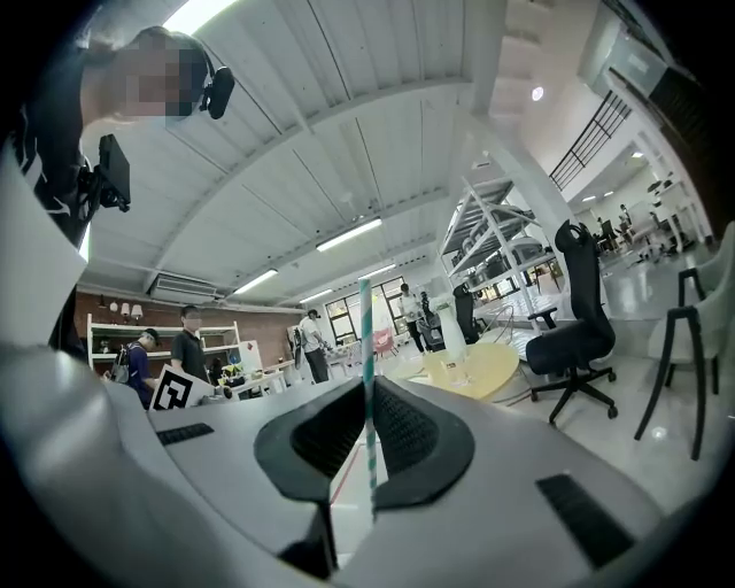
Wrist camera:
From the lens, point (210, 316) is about 347.3 cm away.
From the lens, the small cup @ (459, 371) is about 46.7 cm away.
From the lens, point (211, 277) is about 302.2 cm away.
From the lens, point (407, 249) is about 480.7 cm away.
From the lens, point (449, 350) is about 73.5 cm away.
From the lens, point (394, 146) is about 180.8 cm away.
